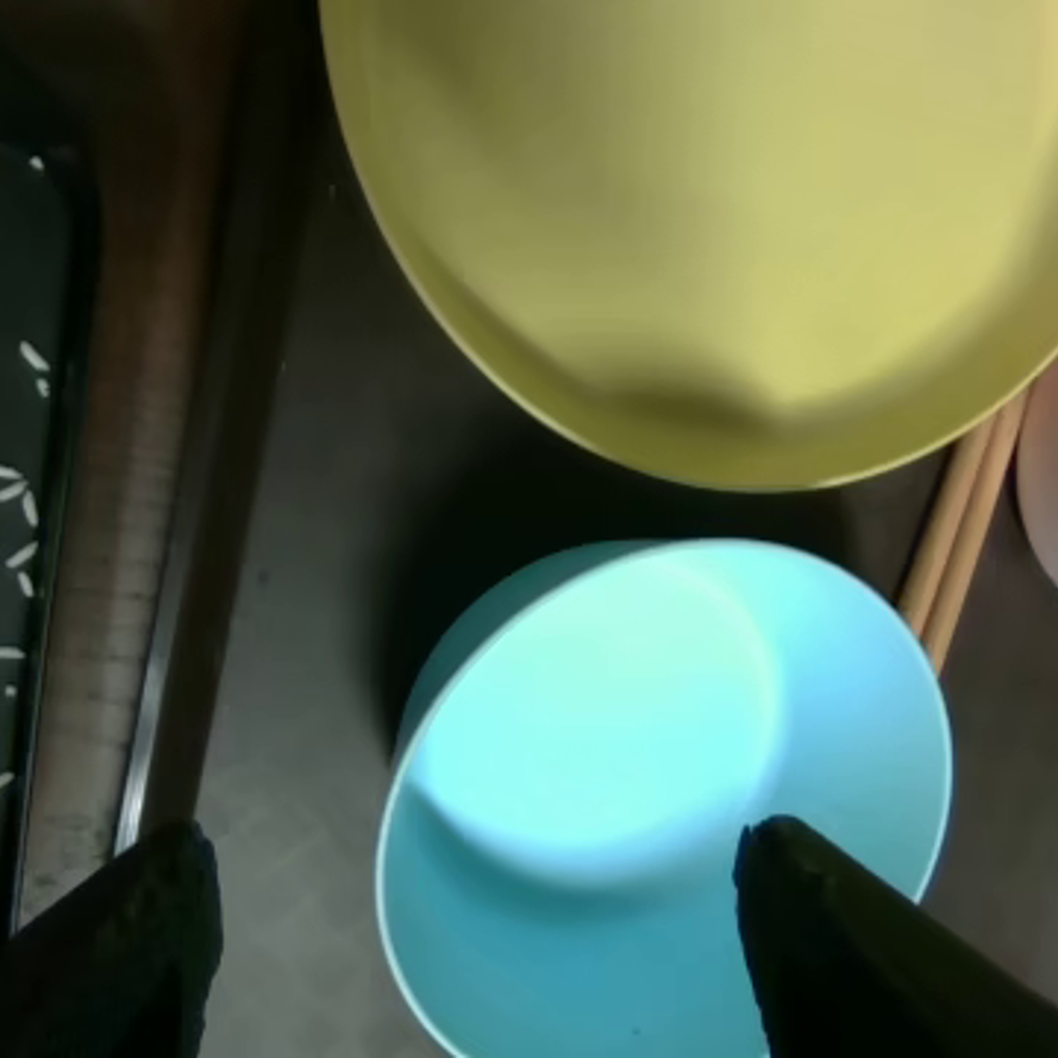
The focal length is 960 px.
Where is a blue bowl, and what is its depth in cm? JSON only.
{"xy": [677, 689], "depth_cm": 22.6}
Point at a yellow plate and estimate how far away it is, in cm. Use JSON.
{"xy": [762, 216], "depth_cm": 20.6}
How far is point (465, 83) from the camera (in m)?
0.18
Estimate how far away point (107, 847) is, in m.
0.20
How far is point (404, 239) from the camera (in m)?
0.17
